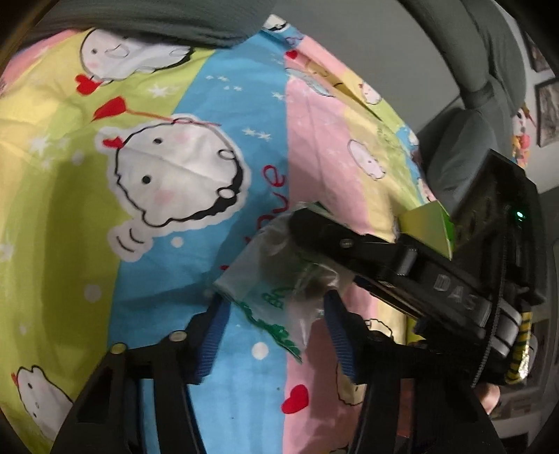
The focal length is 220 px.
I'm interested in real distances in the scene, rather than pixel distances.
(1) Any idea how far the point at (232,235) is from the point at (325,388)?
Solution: 14.3 centimeters.
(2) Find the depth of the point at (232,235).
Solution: 14.4 centimeters.
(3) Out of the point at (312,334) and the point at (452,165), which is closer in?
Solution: The point at (312,334).
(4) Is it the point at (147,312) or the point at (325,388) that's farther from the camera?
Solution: The point at (325,388).
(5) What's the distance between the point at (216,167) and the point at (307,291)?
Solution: 11.0 centimeters.
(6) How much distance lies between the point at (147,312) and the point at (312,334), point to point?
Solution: 11.8 centimeters.
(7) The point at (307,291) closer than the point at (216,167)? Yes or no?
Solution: Yes.
